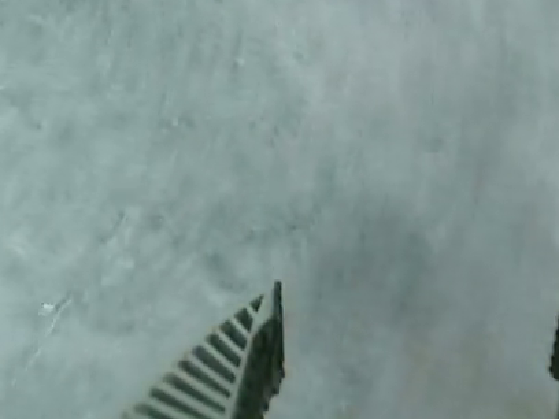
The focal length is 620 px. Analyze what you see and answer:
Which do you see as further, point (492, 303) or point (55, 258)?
point (492, 303)

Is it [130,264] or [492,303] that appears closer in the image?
[130,264]

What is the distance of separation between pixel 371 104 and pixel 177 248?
0.236 feet

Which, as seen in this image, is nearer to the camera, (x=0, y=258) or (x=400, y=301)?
(x=0, y=258)

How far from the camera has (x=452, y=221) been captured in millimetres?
196

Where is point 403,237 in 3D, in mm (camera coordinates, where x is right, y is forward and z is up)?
(39, 194, -9)

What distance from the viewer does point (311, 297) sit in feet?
0.626

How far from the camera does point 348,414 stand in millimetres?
198

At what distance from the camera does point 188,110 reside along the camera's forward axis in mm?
177

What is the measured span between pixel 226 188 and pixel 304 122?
30mm

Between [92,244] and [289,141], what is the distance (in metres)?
0.063

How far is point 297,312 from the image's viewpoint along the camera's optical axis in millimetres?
191

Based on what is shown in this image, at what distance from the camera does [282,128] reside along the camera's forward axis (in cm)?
18.3

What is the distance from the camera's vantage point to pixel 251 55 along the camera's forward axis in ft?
0.585

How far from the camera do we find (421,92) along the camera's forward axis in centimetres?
18.9

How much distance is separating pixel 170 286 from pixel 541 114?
13.0 centimetres

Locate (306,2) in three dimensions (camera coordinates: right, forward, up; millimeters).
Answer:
(8, 179, 60)

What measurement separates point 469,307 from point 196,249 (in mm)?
91

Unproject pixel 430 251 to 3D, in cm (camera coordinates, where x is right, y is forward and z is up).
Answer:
(4.9, 19.6, -1.4)

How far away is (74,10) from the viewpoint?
0.555 ft
